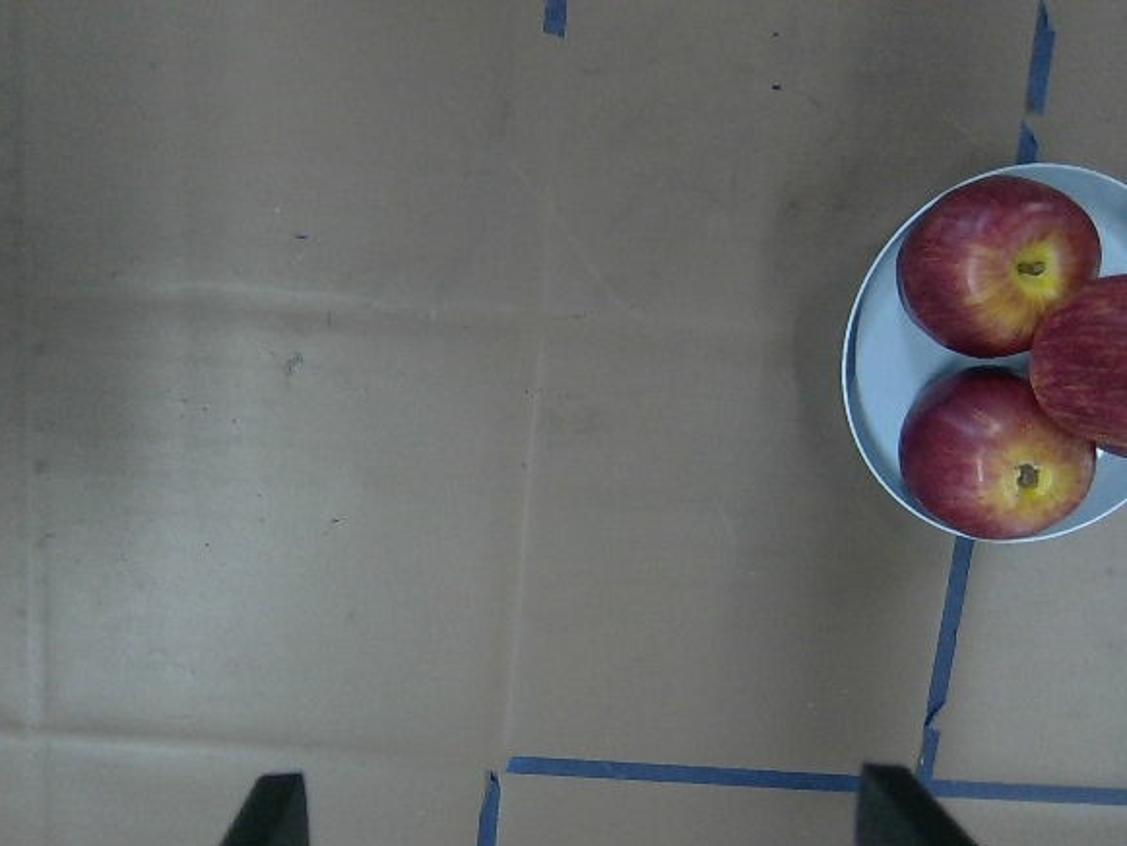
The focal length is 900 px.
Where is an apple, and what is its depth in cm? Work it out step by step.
Position in the image: (1003, 247)
Edges: (934, 204), (1046, 311)
Span in the image = sqrt((1046 - 934)^2 + (311 - 204)^2) = 155 px
Real span ≈ 6.6 cm
Distance = focal length * real span / span in the image = 900 * 6.6 / 155 = 38.3 cm
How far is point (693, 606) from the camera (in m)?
0.476
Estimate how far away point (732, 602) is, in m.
0.476
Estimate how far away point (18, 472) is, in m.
0.452
